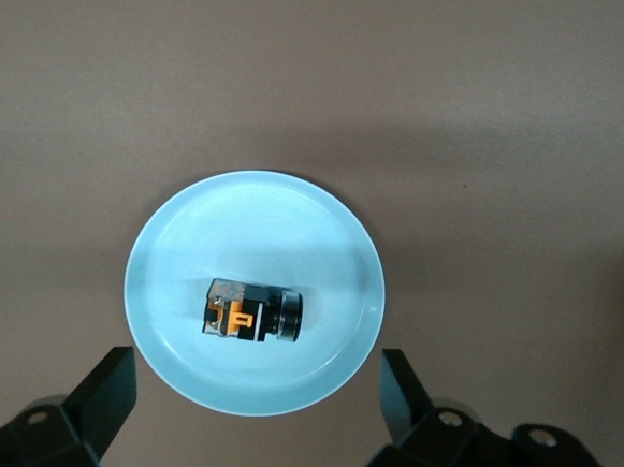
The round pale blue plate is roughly 18.6 centimetres across.
